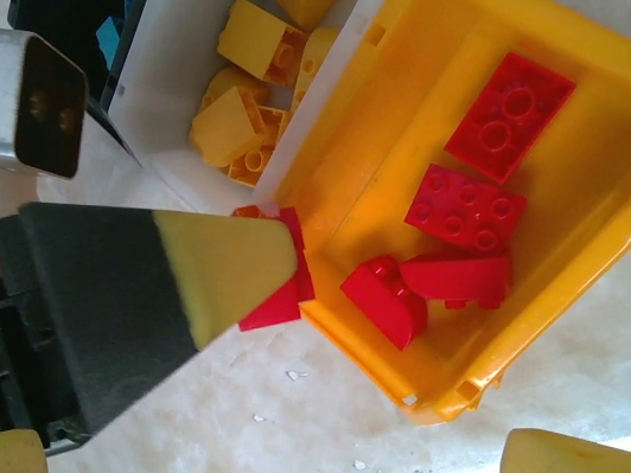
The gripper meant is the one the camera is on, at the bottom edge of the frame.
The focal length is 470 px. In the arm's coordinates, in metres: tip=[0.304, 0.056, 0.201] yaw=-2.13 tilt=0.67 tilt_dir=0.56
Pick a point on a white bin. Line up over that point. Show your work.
White bin: at (169, 100)
Where the gripper would land: (464, 302)
Gap right in the image: about -0.173 m
Gap up in the image: about 0.108 m
Image right, in the arm's axes = (cos(yaw), sin(yaw)) = (cos(-2.13), sin(-2.13)) = (-0.531, -0.848)
Image up, in the arm's axes = (-sin(yaw), cos(yaw)) = (0.848, -0.531)
Move = gap right * image right + gap up * image up = -0.173 * (-0.531, -0.848) + 0.108 * (0.848, -0.531) = (0.183, 0.089) m
Goal = tip + move = (0.304, 0.056) + (0.183, 0.089) = (0.487, 0.145) m
Distance to move = sqrt(0.183^2 + 0.089^2) = 0.203 m
Lined up before moving (within 0.02 m)? 0.203 >= 0.02, so no
